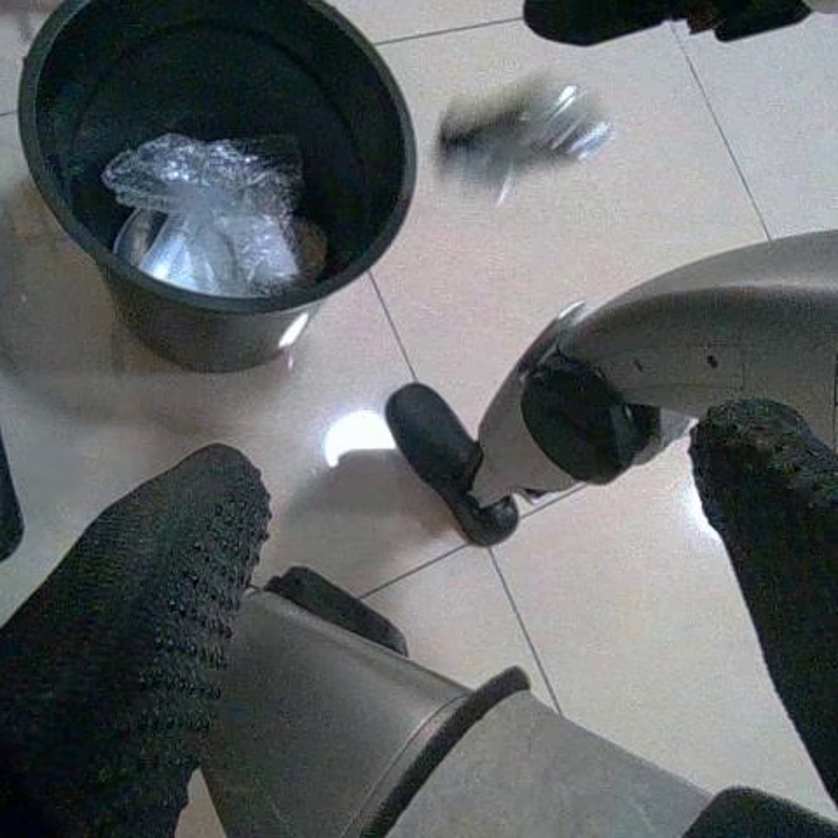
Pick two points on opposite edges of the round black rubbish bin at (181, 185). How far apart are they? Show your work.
True size ≈ 22.9 cm
Endpoints: (39, 185), (412, 185)
Apparent size = 412 - 39 = 373 px
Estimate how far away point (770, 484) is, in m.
0.084
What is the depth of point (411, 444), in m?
0.703
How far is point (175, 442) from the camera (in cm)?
64.3
